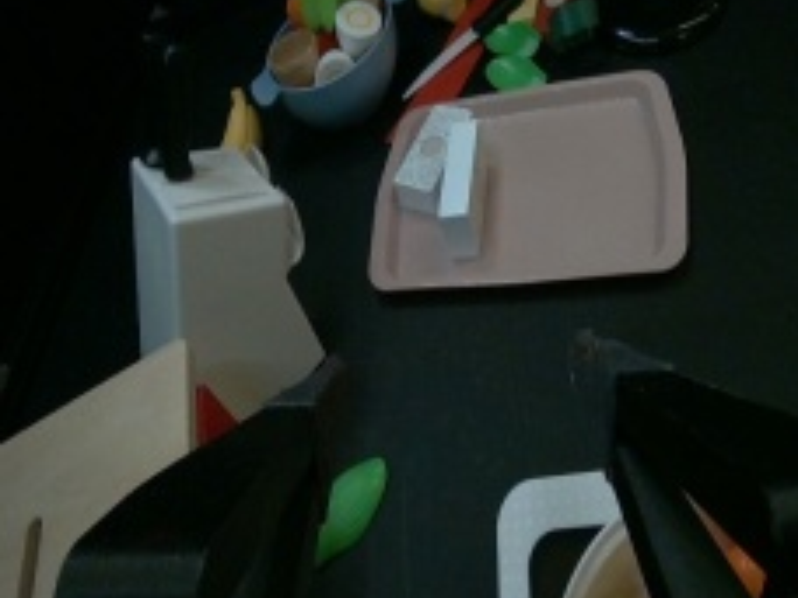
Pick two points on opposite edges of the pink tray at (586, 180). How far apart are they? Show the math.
Actual size ≈ 13.3 cm
Edges: (515, 93), (532, 281)
Apparent size = √((532 − 515)² + (281 − 93)²) = 189 px
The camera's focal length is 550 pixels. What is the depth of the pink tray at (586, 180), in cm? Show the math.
Depth = focal length × actual size ÷ apparent size = 550 × 13.3 ÷ 189 = 38.7 cm
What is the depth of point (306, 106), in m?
0.437
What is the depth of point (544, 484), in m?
0.260
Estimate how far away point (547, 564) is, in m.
0.249
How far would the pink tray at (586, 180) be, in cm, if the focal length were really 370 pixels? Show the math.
Depth = focal length × actual size ÷ apparent size = 370 × 13.3 ÷ 189 = 26.0 cm
